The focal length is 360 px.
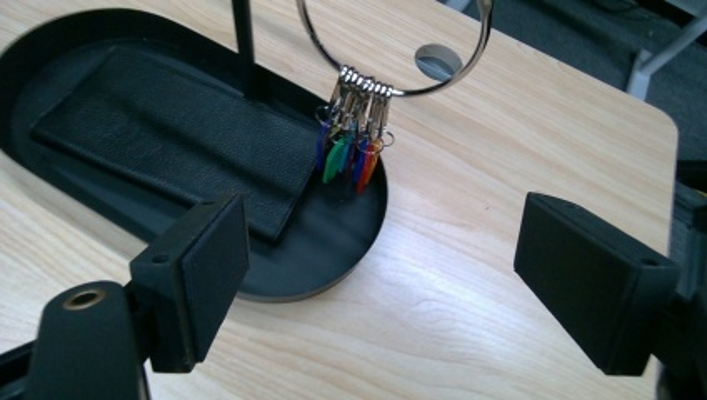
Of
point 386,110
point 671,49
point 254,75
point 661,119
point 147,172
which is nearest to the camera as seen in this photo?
point 386,110

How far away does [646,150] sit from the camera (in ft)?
1.165

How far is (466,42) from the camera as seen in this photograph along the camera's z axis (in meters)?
0.379

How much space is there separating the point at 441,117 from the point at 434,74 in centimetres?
5.3

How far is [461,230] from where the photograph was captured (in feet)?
0.940

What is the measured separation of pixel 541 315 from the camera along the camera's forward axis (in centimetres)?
26.8

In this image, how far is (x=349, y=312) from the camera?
24.7cm

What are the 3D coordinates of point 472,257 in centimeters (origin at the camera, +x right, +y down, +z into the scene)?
(9.2, 4.4, 27.9)

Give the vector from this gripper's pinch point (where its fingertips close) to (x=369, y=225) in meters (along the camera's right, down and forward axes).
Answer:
(0.003, 0.013, 0.159)

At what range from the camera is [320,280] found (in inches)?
9.87

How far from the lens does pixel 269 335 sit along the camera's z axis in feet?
0.766

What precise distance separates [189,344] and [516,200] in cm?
29.3

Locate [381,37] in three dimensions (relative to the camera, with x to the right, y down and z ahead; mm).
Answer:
(28, -163, 363)

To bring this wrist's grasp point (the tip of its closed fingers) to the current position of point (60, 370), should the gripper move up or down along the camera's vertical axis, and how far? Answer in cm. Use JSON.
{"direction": "down", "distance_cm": 1.6}

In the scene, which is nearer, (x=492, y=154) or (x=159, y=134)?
(x=159, y=134)

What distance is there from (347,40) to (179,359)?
34.2 cm

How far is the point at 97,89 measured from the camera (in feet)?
0.874

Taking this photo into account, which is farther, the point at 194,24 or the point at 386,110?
the point at 194,24

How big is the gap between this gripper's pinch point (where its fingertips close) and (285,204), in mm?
151

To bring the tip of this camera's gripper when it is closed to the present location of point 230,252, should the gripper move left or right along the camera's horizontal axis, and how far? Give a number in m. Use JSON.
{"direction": "left", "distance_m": 0.038}

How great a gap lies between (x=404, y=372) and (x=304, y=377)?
6.5 cm

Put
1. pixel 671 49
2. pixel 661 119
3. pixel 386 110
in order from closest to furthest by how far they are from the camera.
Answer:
pixel 386 110, pixel 661 119, pixel 671 49

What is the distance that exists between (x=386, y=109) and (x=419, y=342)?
0.514 feet

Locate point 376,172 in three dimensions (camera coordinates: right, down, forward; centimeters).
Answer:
(1.8, -2.1, 27.8)

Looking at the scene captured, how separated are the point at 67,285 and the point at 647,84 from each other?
188.2 centimetres

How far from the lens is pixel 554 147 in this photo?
1.110 feet

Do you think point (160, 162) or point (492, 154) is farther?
point (492, 154)
